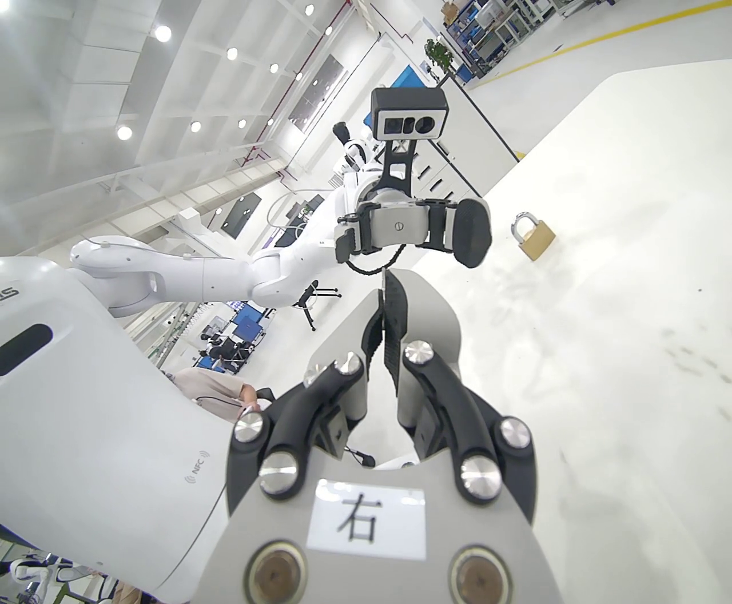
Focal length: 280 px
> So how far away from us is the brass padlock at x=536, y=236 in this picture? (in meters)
about 0.36 metres
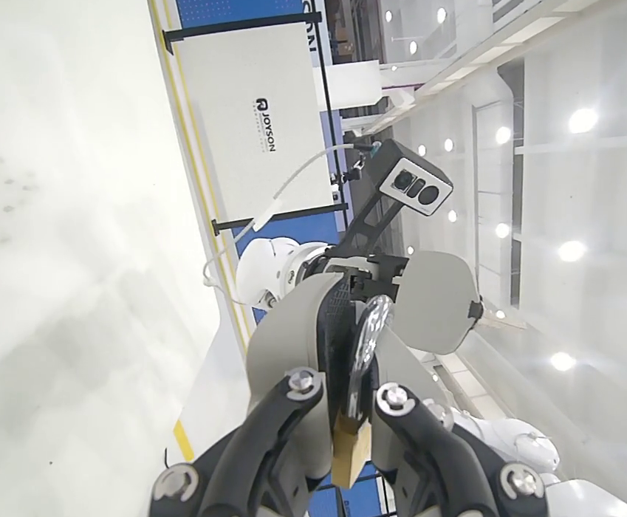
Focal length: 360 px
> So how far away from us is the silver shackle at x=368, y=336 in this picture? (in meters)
about 0.11 metres
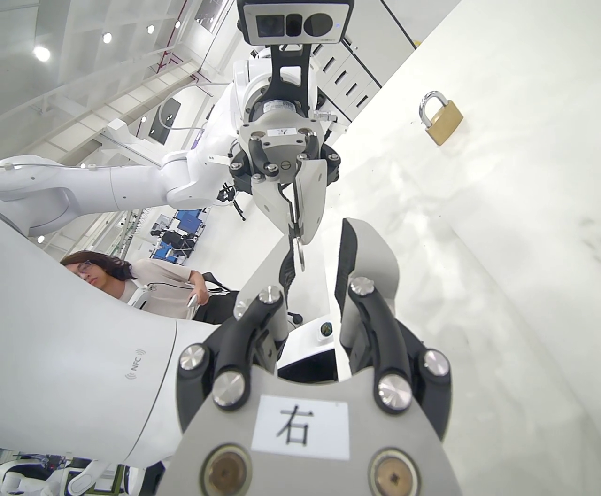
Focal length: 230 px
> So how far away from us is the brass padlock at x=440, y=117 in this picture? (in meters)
about 0.27 metres
